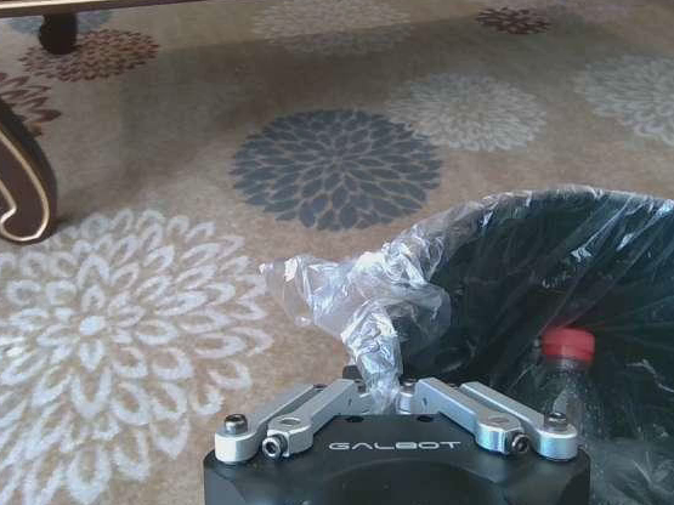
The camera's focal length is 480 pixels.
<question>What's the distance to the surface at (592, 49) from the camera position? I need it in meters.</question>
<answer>1.248</answer>
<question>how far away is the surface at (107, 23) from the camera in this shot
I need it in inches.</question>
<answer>52.0</answer>
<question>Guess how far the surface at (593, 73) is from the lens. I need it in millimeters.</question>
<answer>1141</answer>
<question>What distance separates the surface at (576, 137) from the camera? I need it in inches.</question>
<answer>36.8</answer>
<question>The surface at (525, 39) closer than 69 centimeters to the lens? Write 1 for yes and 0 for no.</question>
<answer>0</answer>
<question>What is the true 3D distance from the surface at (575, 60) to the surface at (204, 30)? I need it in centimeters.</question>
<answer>96.5</answer>
